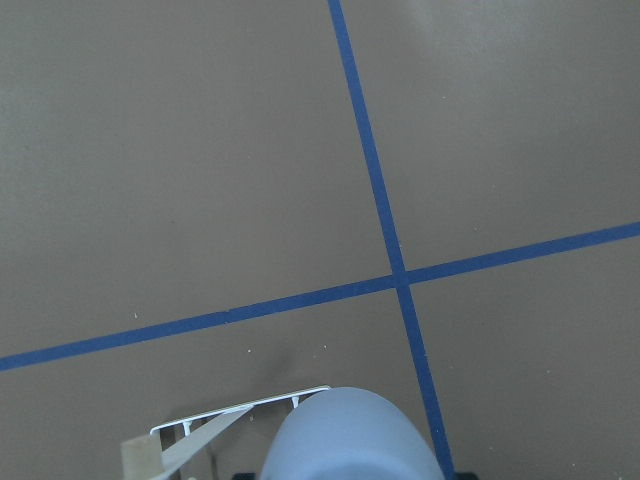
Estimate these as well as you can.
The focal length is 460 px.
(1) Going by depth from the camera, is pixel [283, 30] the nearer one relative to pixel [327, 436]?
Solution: No.
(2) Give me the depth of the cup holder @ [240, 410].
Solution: Roughly 12.7 in from the viewpoint.
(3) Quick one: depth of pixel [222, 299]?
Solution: Roughly 13.8 in from the viewpoint.
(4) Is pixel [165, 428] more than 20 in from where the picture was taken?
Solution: No.
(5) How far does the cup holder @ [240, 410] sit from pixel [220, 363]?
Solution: It's about 1.5 in.
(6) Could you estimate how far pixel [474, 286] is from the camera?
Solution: Its depth is about 13.3 in.
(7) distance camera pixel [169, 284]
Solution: I'd say 14.0 in.
